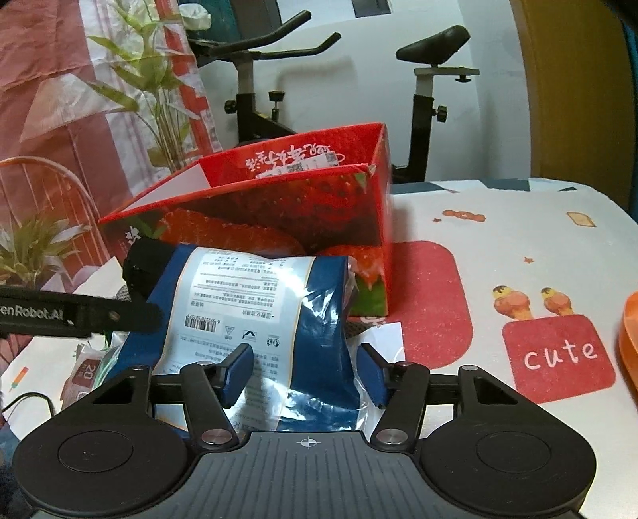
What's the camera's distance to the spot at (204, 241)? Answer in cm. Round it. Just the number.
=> 25
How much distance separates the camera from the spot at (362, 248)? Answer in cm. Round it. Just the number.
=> 21
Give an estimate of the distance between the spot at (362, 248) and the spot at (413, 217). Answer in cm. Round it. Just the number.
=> 21
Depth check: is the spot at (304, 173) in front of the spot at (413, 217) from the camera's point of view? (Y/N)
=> Y
